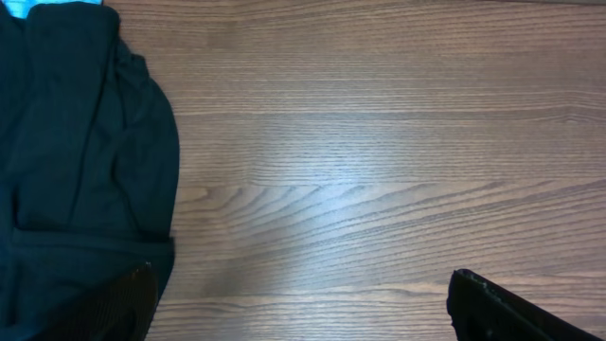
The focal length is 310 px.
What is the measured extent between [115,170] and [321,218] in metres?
0.233

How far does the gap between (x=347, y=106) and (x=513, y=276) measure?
300 mm

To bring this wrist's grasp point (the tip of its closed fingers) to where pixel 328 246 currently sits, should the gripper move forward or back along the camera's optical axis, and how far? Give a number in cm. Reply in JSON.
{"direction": "forward", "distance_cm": 26.9}

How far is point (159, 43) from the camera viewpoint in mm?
372

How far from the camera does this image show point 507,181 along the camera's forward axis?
400mm

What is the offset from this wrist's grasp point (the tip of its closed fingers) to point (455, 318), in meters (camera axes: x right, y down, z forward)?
(0.046, 0.010, -0.004)

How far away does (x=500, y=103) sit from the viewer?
0.413 m

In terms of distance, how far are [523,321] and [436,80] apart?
1.297ft

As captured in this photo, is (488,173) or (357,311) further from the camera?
(488,173)

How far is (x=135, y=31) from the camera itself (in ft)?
1.216

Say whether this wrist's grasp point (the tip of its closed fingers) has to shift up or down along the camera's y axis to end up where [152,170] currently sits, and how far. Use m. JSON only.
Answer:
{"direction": "up", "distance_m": 0.034}

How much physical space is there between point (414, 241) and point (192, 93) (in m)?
0.324

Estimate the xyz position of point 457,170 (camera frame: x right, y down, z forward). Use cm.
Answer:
(19.8, 0.0, 39.4)

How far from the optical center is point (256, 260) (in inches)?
13.92

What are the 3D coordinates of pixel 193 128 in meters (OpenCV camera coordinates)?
(-0.131, -0.051, 0.364)

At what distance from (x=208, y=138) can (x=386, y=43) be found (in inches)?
10.29

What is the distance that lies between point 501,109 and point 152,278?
460 mm

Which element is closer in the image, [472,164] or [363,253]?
[363,253]

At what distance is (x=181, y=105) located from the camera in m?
0.366

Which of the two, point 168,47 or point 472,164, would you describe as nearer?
point 168,47

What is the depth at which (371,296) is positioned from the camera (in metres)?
0.363

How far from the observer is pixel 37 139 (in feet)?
1.032

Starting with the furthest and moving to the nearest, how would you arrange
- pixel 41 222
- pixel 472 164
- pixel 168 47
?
pixel 472 164 > pixel 168 47 > pixel 41 222

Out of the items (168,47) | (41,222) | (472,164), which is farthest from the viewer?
(472,164)

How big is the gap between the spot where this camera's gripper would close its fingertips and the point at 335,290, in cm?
28.7

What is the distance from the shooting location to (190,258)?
34.6 centimetres

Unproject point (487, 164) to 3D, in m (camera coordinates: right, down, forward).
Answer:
(0.239, -0.009, 0.400)
